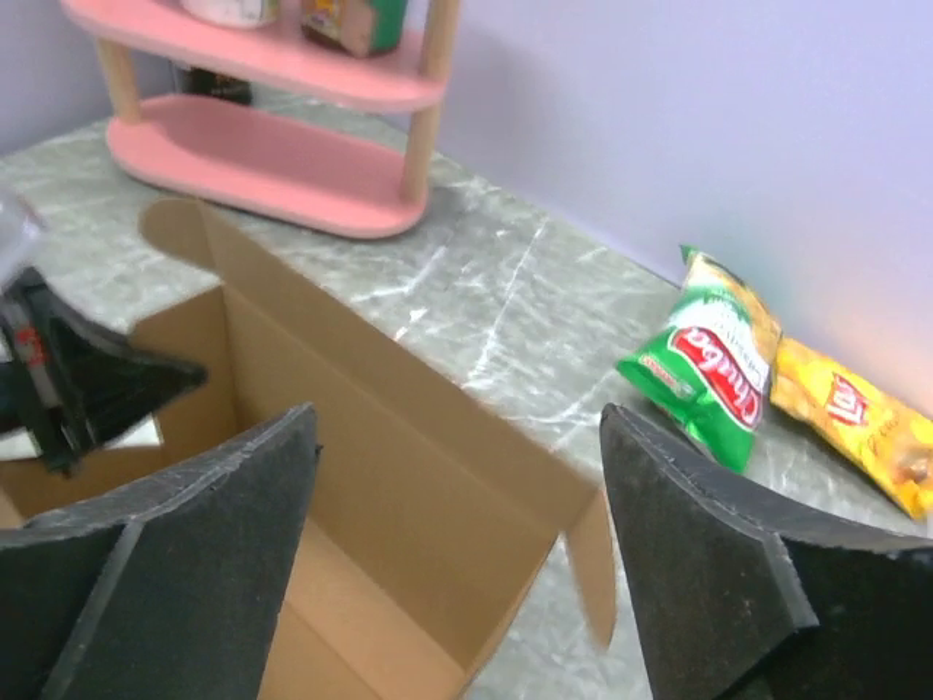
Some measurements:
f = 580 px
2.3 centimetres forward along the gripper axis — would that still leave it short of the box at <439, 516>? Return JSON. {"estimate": true}
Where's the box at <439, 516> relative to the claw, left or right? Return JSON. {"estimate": "left"}
